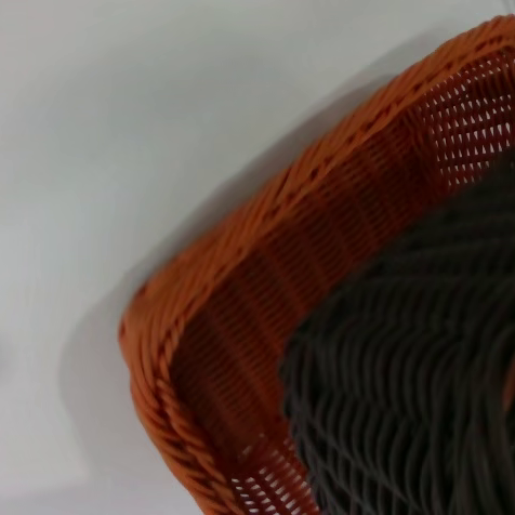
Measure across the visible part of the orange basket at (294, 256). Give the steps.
True span: about 24.0 cm
Opposite edges: (180, 480), (443, 44)
Apparent span = sqrt((443 - 180)^2 + (480 - 44)^2) = 509 px
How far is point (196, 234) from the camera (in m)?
0.346
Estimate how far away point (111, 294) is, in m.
0.322
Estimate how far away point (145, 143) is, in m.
0.318
